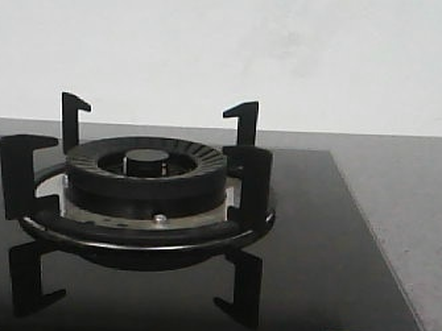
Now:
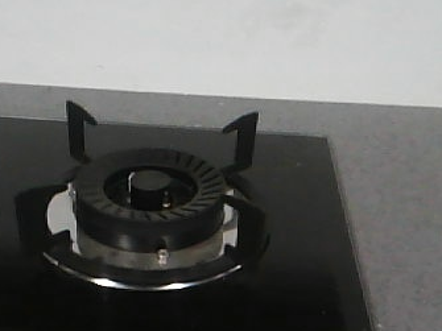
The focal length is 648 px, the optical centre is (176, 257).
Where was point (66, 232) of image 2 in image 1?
[55, 197]
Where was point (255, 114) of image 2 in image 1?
[255, 103]
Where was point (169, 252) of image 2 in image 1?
[167, 218]
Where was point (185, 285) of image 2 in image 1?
[184, 246]
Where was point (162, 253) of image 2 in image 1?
[160, 218]
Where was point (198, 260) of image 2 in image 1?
[199, 225]
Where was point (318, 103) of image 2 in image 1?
[318, 133]
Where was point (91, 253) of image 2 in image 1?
[82, 219]
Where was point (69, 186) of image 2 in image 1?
[60, 174]
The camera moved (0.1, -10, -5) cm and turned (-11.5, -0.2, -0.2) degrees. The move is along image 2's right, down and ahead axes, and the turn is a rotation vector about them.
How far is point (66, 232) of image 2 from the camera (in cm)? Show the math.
Match in image 1: (55, 197)
Lens distortion: small
With the camera's turn undone = (55, 197) rotated by (11.5, 0.2, 0.2) degrees = (53, 61)
Disparity in y = 61 - 232 = -171 px
Pixels from centre = 61 - 257 = -196 px
Depth = (focal length × move down - pixels from centre × move ahead) / disparity = (648 × (-10) - (-196) × (-5)) / (-171) = (-6480 - 980) / (-171) = -7460 / (-171) = 43.6 cm
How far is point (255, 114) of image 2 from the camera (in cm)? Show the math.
Match in image 1: (255, 103)
Lens distortion: small
With the camera's turn undone = (255, 103) rotated by (11.5, 0.2, 0.2) degrees = (264, -43)
Disparity in y = -43 - 114 = -157 px
Pixels from centre = -43 - 257 = -300 px
Depth = (focal length × move down - pixels from centre × move ahead) / disparity = (648 × (-10) - (-300) × (-5)) / (-157) = (-6480 - 1500) / (-157) = -7980 / (-157) = 50.8 cm
